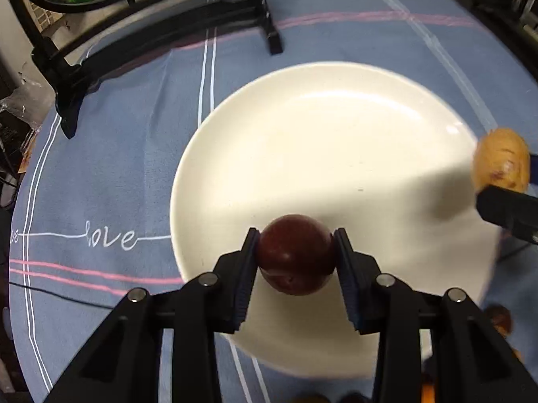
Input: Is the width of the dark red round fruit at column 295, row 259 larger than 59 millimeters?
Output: No
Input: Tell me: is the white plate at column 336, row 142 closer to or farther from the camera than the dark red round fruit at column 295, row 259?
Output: Farther
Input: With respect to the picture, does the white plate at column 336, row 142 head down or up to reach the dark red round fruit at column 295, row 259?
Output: Down
